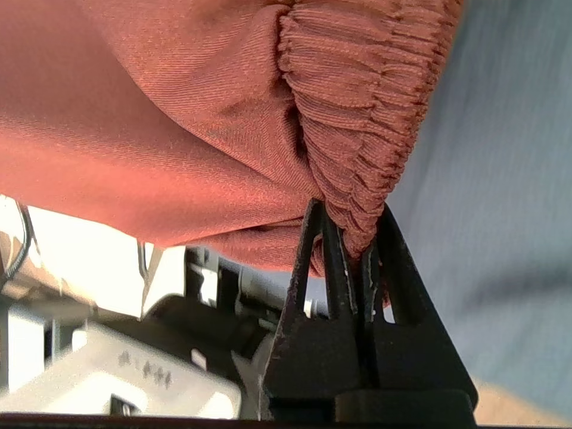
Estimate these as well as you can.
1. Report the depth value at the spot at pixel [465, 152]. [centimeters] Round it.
15 cm.
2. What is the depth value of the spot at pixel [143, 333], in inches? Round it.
17 in.
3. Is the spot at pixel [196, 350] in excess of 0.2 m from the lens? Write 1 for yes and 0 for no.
1
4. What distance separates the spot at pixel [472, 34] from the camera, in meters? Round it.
0.13 m.
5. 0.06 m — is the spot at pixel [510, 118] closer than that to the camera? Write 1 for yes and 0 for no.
0
